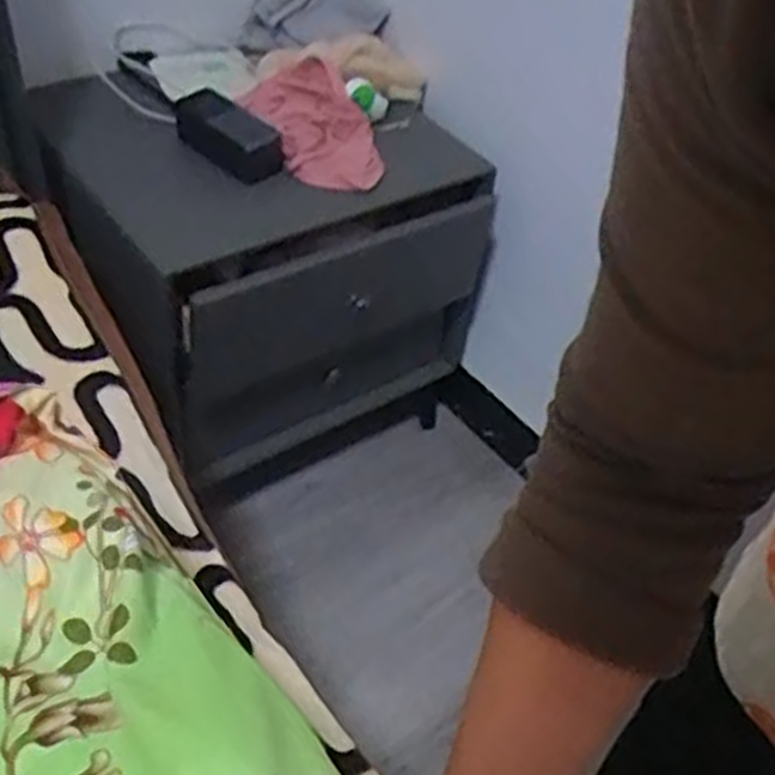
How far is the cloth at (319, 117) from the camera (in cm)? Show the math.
Edge pixels: (279, 69), (366, 191)
Actual size ~ 17.7 cm
Size in the image = sqrt((366 - 279)**2 + (191 - 69)**2) = 150 px
Focal length ~ 960 px
Distance = focal length * actual size / size in the image = 960 * 17.7 / 150 = 113.3 cm
